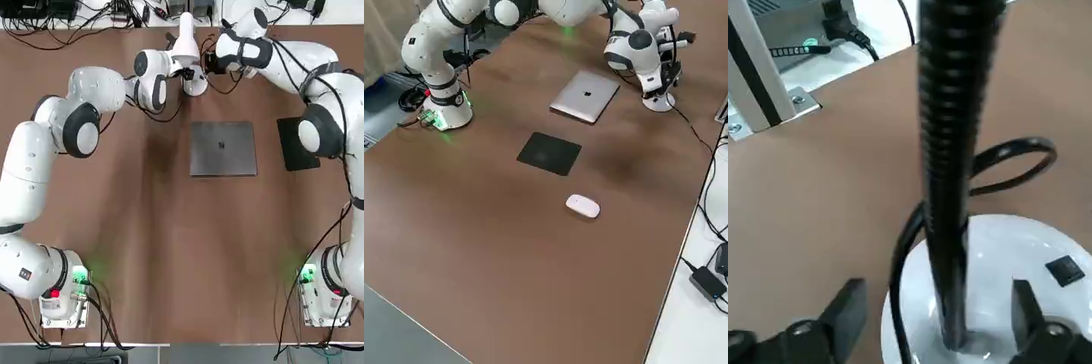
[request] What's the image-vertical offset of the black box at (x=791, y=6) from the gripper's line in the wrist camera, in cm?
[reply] Up 21.2 cm
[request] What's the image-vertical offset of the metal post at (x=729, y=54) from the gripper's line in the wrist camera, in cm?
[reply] Up 13.3 cm
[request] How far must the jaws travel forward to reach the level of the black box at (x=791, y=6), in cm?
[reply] ~23.6 cm
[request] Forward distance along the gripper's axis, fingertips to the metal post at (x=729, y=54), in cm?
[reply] ~11.1 cm
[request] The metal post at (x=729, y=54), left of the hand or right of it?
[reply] Left
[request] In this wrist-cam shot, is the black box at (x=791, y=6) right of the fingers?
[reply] Nope
